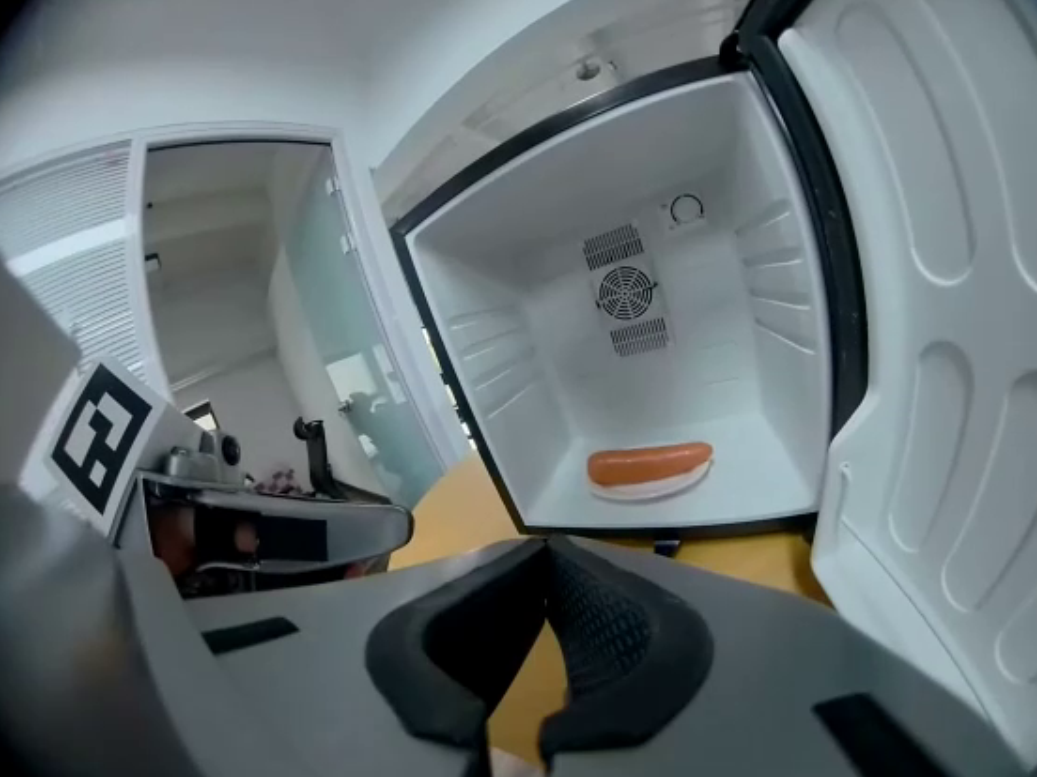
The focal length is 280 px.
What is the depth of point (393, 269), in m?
1.157
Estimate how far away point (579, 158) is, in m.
0.223
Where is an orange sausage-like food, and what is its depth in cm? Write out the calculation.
Pixel: (622, 466)
Endpoints: (588, 470), (710, 459)
Apparent size = √((710 − 588)² + (470 − 459)²) = 122 px
Real size ≈ 16.7 cm
Depth = focal length × real size ÷ apparent size = 280 × 16.7 ÷ 122 = 38.3 cm
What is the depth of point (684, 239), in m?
0.355
